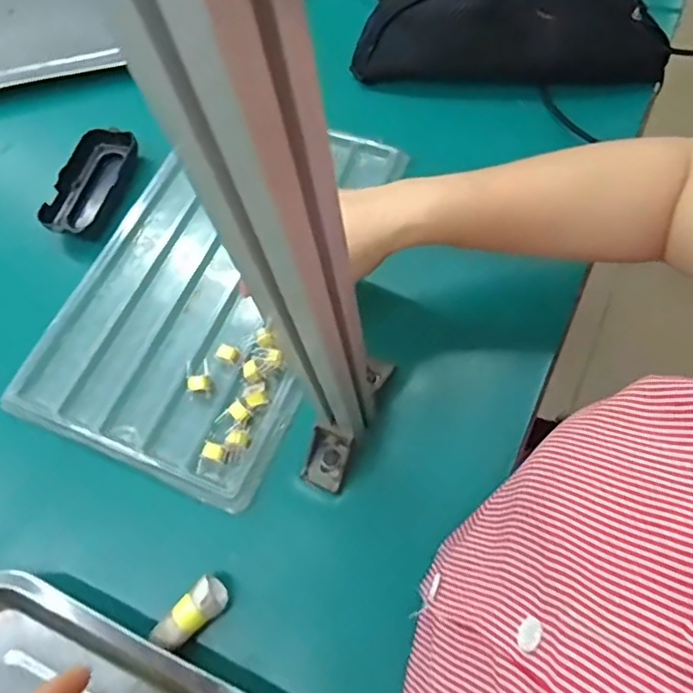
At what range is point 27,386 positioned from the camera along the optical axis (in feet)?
1.541

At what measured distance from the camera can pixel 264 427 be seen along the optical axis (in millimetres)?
438

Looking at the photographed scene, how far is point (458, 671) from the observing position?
0.318 meters

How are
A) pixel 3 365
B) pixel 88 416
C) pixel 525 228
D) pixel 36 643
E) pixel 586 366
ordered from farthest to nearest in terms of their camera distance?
pixel 586 366 → pixel 3 365 → pixel 88 416 → pixel 36 643 → pixel 525 228

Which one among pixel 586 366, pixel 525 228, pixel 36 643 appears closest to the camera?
pixel 525 228

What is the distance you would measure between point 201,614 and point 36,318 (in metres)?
0.440

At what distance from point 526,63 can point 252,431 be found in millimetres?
394

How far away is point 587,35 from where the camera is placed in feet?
1.612

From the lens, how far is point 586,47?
19.63 inches

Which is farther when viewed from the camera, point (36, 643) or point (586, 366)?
point (586, 366)

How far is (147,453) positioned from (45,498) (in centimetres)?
28.0

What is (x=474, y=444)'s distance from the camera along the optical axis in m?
0.442

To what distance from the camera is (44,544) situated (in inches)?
25.07

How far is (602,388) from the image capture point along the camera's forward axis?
3.716 ft

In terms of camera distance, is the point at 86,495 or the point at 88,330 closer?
the point at 88,330

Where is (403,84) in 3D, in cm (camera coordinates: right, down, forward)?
(5.6, -25.2, 53.1)

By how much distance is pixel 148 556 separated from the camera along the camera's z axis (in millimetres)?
706

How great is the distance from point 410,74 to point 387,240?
0.255 meters

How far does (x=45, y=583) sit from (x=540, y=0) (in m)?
0.567

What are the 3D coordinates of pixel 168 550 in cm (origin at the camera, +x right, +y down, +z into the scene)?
(-19.6, 22.1, 72.4)

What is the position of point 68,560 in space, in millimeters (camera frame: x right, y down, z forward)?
(-272, 203, 645)

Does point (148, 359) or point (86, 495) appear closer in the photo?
point (148, 359)

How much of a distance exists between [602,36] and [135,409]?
1.659 feet
